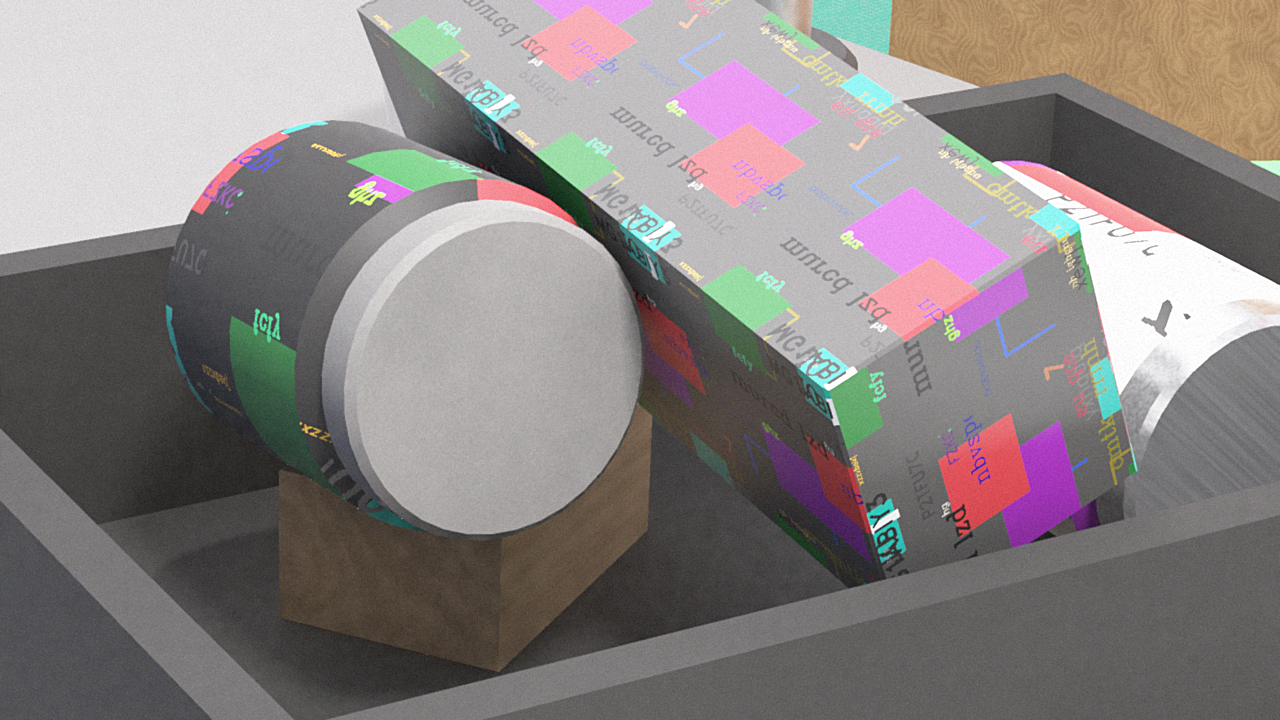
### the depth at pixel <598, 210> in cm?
77.1 cm.

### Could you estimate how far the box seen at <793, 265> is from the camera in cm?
73.6 cm.

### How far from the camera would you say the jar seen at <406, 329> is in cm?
74.5 cm.

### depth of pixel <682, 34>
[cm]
80.9 cm.

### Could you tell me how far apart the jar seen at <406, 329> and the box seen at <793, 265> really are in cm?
8.3 cm.

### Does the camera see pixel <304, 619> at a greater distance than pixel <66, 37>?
No.

